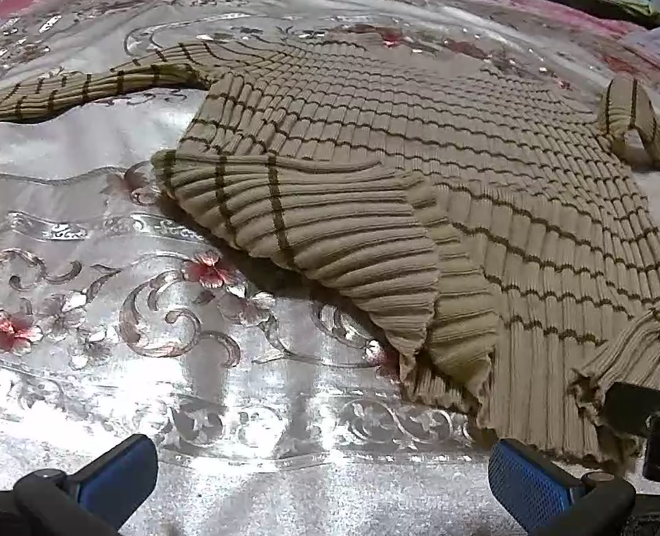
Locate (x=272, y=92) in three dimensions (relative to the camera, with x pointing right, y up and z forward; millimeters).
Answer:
(-46, 142, 393)

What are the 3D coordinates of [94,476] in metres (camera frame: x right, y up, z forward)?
(-0.054, -0.046, 0.100)

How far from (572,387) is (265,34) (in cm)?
56.4

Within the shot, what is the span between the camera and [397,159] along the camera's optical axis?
1.118 feet

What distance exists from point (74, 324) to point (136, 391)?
0.05 meters

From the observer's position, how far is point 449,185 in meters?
0.28

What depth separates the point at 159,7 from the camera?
2.141 ft

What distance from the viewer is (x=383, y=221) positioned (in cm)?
24.0

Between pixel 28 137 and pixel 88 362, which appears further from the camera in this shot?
pixel 28 137

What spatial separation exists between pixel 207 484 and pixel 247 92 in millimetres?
299

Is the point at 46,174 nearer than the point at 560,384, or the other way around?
the point at 560,384

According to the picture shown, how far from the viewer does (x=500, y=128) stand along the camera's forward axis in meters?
0.40

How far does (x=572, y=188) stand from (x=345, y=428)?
0.25 meters

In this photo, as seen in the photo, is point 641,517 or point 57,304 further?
point 57,304

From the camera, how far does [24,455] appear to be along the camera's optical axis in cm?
15.6

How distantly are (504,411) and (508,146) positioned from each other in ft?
0.84

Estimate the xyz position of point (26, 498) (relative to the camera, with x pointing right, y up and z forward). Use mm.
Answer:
(-56, -41, 74)

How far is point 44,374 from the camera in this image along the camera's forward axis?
0.618 ft

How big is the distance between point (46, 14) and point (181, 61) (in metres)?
0.56

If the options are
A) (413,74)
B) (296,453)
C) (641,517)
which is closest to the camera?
(641,517)

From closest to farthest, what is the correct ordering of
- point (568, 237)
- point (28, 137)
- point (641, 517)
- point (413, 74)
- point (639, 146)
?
point (641, 517) → point (568, 237) → point (28, 137) → point (639, 146) → point (413, 74)

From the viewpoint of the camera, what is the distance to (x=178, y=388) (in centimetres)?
19.8

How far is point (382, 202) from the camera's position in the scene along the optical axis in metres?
0.26
